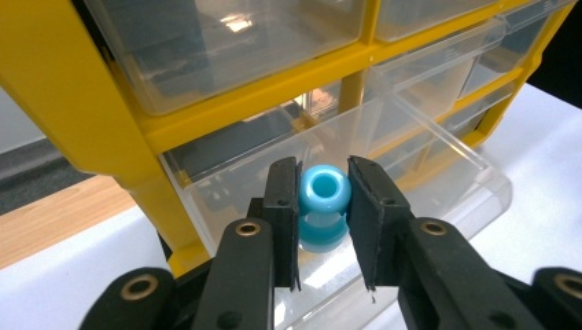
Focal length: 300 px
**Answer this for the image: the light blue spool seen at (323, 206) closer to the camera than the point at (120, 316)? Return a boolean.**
False

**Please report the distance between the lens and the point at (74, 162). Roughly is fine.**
That's 99 millimetres.

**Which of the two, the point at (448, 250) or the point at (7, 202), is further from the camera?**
The point at (7, 202), I'd say.

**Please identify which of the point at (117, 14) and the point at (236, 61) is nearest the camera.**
Going with the point at (117, 14).

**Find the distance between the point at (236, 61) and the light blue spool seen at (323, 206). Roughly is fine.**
Just about 73 millimetres.

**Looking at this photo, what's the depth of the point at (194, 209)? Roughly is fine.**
Looks like 120 millimetres.

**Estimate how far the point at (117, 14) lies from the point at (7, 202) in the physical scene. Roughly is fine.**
It comes to 1419 millimetres.

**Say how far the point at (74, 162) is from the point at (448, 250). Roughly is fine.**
Looks like 114 millimetres.

